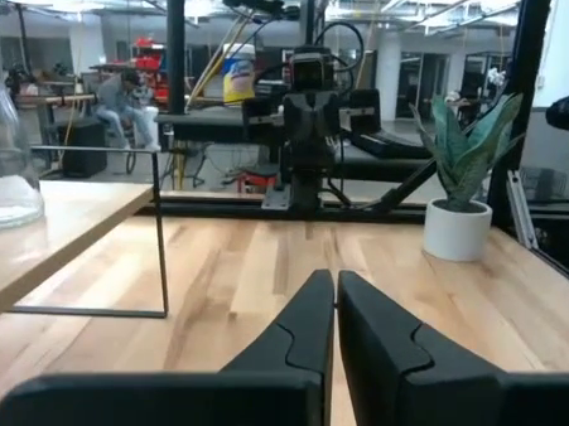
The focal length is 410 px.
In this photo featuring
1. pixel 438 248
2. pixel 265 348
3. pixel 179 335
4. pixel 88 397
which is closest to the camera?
pixel 88 397

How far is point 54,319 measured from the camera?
1.486 feet

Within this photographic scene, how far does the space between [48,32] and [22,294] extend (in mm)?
4732

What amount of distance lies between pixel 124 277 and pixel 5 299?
1.091 ft

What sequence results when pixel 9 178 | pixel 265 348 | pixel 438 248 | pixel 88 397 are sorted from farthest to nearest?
pixel 438 248 → pixel 9 178 → pixel 265 348 → pixel 88 397

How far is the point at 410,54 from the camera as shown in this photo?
12.390 ft

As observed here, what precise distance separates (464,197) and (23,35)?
4716 millimetres

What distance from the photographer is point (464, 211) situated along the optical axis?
63.2 centimetres

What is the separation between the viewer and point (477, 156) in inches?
22.85

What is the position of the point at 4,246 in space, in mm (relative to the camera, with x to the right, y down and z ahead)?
(-179, 21, 265)

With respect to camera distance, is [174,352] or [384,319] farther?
[174,352]

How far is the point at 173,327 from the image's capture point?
17.36 inches

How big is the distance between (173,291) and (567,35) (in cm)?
442.2

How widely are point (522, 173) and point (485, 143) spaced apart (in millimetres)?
210

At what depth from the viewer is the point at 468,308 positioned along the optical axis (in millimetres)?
491

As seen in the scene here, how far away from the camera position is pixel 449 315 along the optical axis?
1.559 ft

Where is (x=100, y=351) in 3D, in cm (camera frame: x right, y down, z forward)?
(-18.0, 13.5, 40.2)

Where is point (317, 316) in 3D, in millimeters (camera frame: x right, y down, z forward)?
(6, 19, 76)

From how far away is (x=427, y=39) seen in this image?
146.75 inches

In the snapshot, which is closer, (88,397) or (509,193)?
(88,397)

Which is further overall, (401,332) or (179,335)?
(179,335)

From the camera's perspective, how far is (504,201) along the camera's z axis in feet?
2.425

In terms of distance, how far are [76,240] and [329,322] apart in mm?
256
